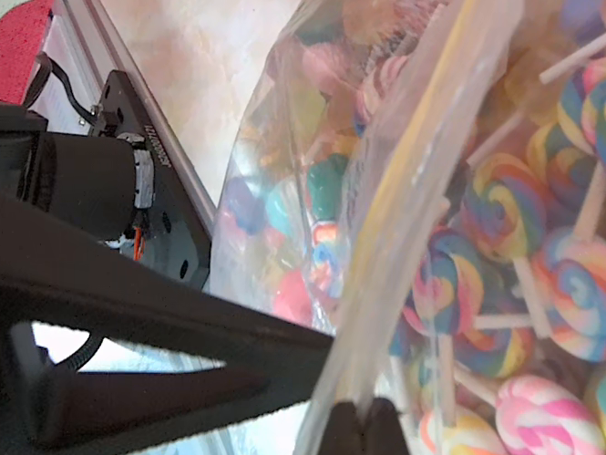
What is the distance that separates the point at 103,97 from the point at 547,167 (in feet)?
1.273

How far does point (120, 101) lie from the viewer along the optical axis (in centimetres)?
43.9

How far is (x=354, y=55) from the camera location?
18.9 cm

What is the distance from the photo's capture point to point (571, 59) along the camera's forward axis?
143mm

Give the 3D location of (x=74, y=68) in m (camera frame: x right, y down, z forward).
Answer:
(-0.203, -0.136, 0.551)

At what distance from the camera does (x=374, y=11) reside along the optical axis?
0.606 ft

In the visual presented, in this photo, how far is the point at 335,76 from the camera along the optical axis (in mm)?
194

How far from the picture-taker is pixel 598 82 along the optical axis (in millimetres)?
133

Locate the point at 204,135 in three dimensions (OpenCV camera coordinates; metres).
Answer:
(-0.057, -0.054, 0.364)

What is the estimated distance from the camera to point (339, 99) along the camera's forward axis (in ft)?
0.631

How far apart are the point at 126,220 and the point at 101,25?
208 millimetres

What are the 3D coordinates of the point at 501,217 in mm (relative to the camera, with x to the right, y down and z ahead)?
(48, -3, 147)

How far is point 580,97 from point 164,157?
29.4 cm

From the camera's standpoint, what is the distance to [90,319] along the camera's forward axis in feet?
0.377

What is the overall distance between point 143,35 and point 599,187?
0.382 m

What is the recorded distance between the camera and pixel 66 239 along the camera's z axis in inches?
4.47
